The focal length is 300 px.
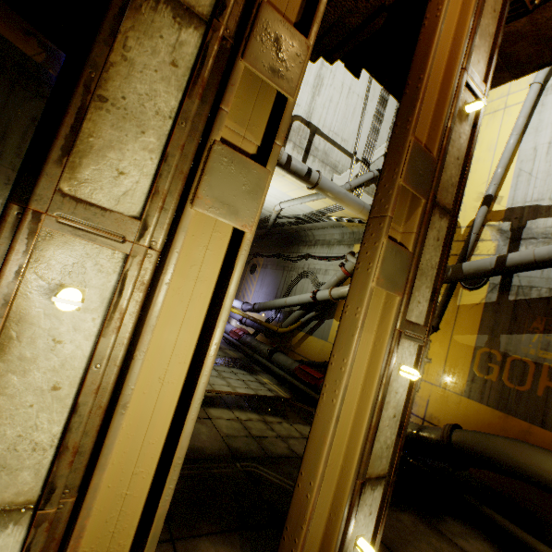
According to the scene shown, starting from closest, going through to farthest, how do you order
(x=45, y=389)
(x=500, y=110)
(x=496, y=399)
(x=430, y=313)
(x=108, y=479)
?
(x=45, y=389) < (x=108, y=479) < (x=430, y=313) < (x=496, y=399) < (x=500, y=110)

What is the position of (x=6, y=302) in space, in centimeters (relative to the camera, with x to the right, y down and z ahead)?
(-131, 13, 145)

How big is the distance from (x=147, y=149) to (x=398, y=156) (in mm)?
2306

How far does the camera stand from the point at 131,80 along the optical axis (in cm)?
170

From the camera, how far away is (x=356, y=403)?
2969 mm

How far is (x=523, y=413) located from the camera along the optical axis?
6.91 m

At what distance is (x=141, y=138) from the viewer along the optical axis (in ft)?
5.72

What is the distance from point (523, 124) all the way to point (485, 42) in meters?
6.74

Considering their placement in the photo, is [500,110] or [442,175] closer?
[442,175]

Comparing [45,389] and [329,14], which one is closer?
[45,389]

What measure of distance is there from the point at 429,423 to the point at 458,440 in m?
1.86

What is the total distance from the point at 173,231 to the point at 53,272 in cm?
67

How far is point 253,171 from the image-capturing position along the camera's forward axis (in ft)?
6.64

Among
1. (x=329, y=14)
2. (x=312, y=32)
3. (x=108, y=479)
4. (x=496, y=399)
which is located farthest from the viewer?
(x=496, y=399)

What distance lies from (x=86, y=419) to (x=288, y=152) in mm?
8638

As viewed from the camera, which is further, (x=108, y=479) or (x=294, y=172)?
(x=294, y=172)

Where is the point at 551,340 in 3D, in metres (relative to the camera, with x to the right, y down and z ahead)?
(6.44, 1.51, 6.88)

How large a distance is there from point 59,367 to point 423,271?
10.8 feet

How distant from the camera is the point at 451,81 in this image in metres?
3.16

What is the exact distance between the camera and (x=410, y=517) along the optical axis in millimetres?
5244

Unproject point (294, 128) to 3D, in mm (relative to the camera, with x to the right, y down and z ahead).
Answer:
(564, -4495, 8930)

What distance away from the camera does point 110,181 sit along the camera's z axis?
66.3 inches

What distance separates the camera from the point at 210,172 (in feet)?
6.15
